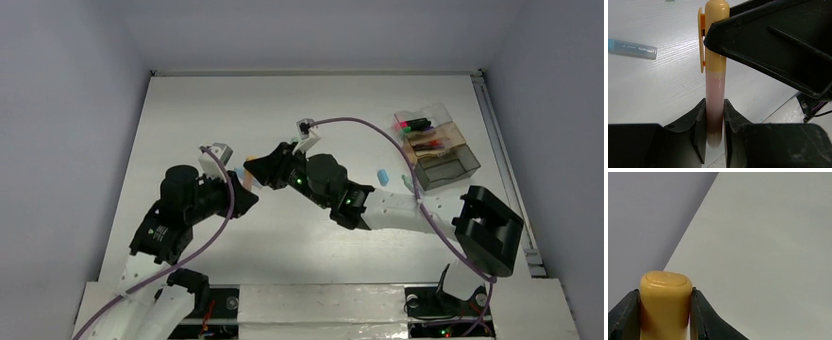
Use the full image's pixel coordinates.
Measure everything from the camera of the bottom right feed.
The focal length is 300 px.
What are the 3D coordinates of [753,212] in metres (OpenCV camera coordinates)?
(0.050, -0.068, 0.483)

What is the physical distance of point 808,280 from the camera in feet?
1.22

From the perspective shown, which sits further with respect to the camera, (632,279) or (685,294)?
(632,279)

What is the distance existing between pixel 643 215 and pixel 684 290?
0.46 meters

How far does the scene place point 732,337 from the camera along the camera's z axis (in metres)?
0.09

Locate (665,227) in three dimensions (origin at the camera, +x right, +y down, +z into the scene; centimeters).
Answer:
(-11.0, -5.7, 60.0)

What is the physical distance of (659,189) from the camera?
0.57 metres

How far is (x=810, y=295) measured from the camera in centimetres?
36.2

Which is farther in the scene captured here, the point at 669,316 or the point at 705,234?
the point at 705,234

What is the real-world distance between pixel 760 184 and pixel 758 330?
0.779 ft

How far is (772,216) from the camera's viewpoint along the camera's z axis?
1.485 ft

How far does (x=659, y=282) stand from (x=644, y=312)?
0.02 m

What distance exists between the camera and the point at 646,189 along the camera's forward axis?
555mm

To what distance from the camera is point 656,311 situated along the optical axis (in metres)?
0.14

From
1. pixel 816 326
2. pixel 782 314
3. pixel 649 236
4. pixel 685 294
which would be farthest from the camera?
pixel 649 236

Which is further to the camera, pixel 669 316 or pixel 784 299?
pixel 784 299

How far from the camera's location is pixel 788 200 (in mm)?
445

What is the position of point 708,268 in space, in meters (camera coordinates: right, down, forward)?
(-0.021, 0.020, 0.500)

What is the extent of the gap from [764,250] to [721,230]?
4.20 inches

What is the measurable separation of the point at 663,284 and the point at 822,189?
1.100 feet

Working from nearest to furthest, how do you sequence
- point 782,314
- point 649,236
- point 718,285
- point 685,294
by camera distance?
point 685,294 → point 782,314 → point 718,285 → point 649,236

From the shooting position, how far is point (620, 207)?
1.762 feet

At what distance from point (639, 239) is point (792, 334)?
0.35 m
